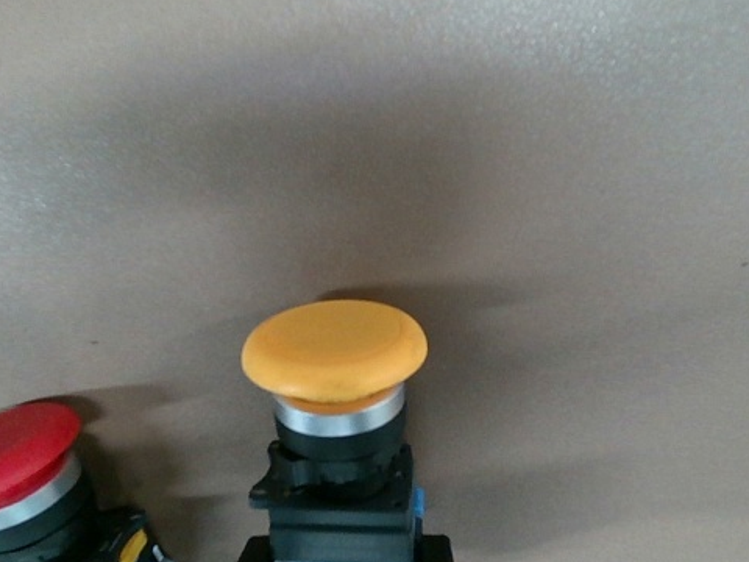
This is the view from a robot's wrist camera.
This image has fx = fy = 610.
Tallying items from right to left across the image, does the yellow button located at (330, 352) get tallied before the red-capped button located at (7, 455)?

Yes

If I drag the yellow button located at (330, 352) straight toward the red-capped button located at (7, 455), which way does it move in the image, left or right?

Left

